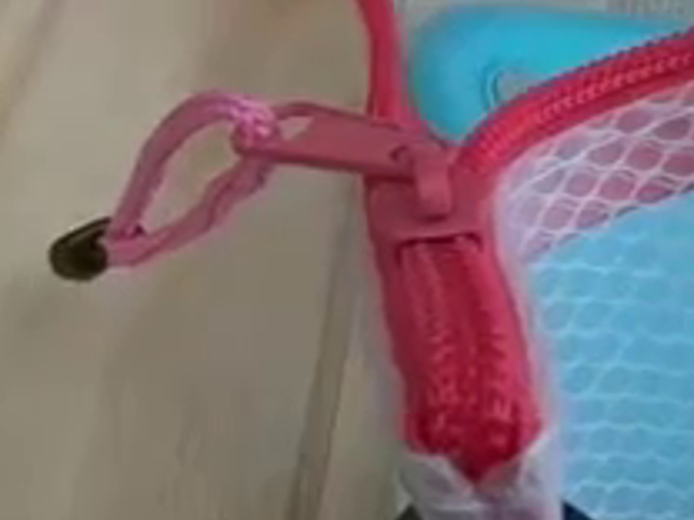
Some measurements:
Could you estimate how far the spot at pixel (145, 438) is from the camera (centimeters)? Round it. about 19 centimeters
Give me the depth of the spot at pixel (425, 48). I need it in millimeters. about 221 millimeters
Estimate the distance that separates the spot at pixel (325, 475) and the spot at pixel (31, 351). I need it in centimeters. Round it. about 6 centimeters
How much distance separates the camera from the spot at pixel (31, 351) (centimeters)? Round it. about 18 centimeters
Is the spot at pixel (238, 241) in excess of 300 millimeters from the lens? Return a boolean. false
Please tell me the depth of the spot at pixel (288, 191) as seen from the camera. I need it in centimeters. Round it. about 21 centimeters
